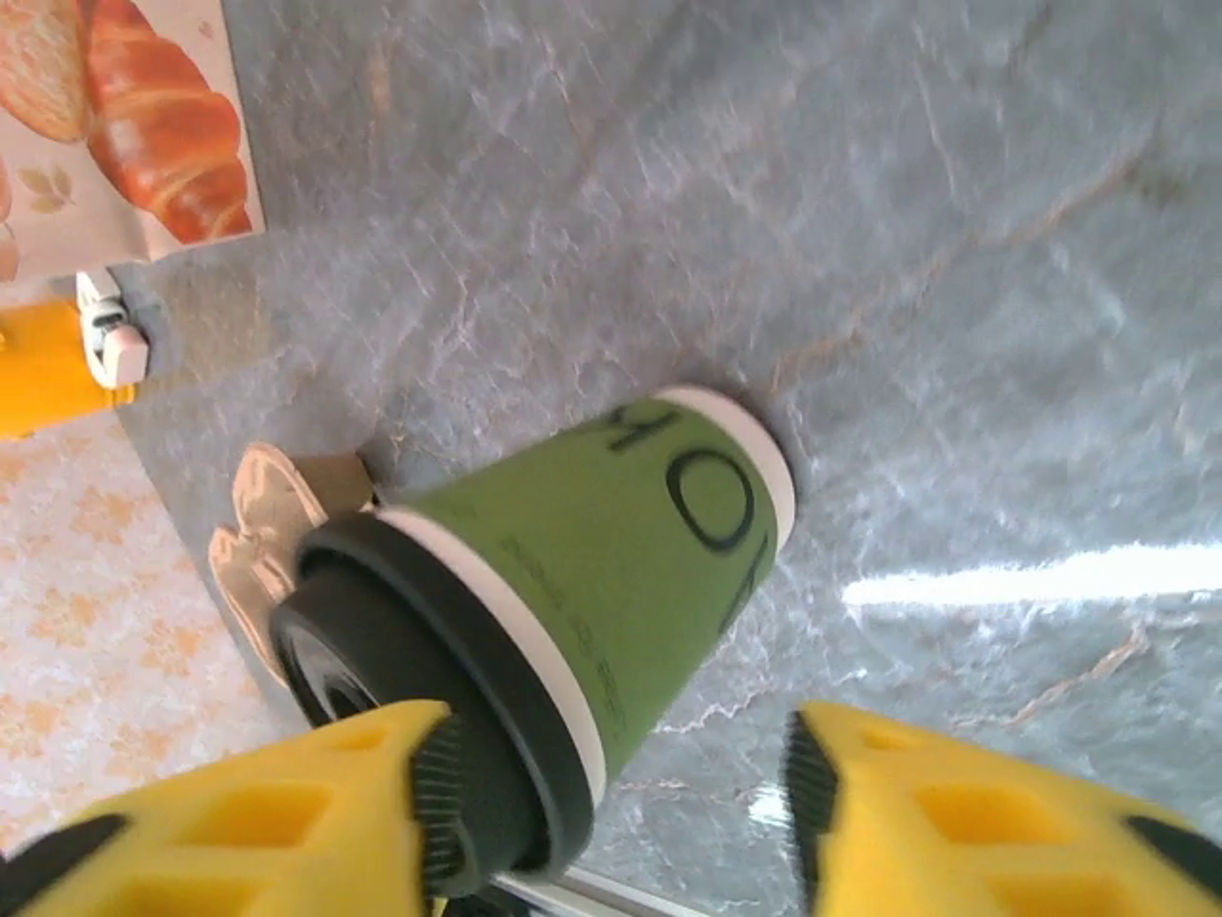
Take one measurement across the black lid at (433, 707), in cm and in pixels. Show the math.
Physical size ≈ 7.9 cm
Edges: (301, 545), (562, 867)
Apparent size = √((562 − 301)² + (867 − 545)²) = 414 px
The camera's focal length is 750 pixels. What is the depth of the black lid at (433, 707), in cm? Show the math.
Depth = focal length × physical size / apparent size = 750 × 7.9 / 414 = 14.3 cm
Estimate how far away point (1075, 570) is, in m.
0.169
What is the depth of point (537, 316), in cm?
25.3
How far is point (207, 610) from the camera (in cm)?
74.2
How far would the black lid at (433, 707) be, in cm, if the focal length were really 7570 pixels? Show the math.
Depth = focal length × physical size / apparent size = 7570 × 7.9 / 414 = 144.5 cm
